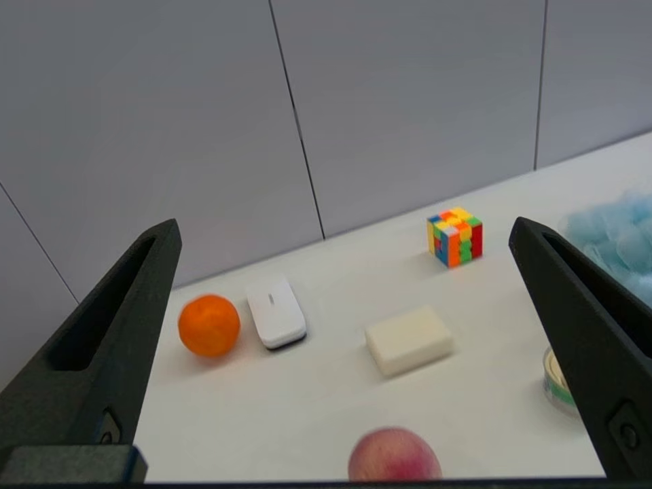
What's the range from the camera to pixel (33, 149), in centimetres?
54.9 cm
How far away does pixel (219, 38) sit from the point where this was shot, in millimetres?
549 mm
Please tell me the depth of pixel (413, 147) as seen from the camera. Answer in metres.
0.706 m
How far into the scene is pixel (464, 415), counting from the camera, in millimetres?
425 mm
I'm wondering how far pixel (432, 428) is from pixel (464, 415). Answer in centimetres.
3.4 cm
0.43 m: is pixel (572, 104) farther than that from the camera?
yes
